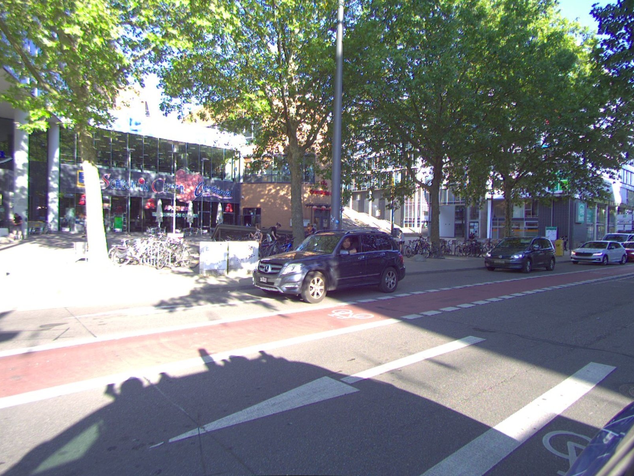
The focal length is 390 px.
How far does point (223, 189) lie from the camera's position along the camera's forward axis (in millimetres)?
44668

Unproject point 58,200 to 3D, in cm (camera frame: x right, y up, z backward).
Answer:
(-2284, 318, -3358)

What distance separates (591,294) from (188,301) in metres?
10.3

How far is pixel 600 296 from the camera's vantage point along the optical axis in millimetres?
10237

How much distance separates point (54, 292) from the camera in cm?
851

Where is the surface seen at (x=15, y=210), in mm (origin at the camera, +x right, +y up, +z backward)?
(-20597, 1839, -25843)

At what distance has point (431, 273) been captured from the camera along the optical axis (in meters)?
15.7

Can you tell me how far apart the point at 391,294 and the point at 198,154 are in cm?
3710

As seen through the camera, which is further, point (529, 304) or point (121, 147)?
point (121, 147)

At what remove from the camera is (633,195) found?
2808 inches

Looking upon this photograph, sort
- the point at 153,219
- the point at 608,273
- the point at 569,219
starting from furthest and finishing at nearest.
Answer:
the point at 569,219 → the point at 153,219 → the point at 608,273

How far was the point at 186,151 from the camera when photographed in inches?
1642

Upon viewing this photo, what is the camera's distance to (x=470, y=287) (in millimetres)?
11578

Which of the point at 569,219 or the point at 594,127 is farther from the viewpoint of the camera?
the point at 569,219

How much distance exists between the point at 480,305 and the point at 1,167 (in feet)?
125

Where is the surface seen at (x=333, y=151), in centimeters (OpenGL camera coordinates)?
(61, 320, -1513)

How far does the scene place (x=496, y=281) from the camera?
13.2m

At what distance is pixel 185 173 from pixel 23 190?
56.2ft

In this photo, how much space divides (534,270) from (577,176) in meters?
24.5

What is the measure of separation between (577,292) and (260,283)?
8.49 m

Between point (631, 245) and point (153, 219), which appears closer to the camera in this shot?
point (631, 245)

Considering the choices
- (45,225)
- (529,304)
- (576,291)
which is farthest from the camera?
(45,225)

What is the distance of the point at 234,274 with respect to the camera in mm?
12188
